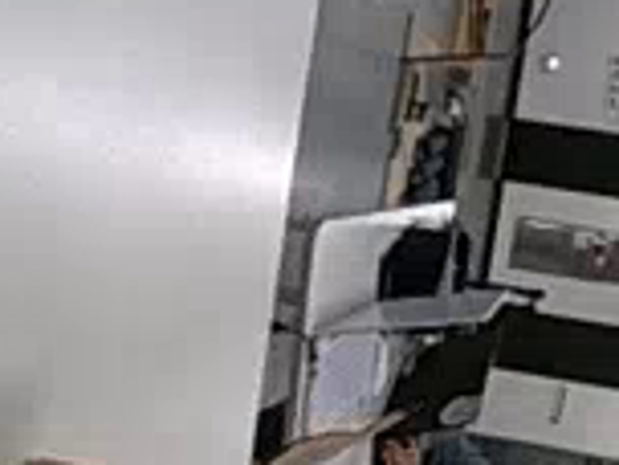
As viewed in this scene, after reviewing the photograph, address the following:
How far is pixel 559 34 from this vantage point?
10.492 metres

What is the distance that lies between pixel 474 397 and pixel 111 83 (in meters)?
1.398

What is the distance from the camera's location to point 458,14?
5706 millimetres

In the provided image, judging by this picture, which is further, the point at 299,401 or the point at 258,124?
the point at 299,401

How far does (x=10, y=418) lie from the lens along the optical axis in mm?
377

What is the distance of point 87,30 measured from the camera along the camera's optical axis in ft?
1.307

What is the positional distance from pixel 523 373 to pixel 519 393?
269mm

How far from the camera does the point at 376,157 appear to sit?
175.33 inches

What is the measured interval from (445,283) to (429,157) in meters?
3.934

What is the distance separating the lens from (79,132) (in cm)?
40.3

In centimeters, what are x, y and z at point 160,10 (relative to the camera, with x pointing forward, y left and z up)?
(45.7, 6.9, 10.8)

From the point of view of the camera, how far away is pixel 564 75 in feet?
34.359

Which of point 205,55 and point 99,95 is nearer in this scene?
point 99,95

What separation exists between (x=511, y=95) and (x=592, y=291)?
102.64 inches

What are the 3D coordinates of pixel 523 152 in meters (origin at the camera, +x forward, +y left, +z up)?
(10.688, -2.645, 0.985)

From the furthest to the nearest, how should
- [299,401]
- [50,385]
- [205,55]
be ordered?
[299,401]
[205,55]
[50,385]

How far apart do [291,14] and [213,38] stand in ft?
0.415

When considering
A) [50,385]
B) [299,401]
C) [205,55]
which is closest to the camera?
[50,385]

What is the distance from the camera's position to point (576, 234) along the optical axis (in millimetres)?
10523

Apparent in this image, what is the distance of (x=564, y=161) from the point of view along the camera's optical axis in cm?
1052.3

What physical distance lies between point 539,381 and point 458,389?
31.091 ft

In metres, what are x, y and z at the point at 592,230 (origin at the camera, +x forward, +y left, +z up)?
(10.452, -3.473, 0.038)
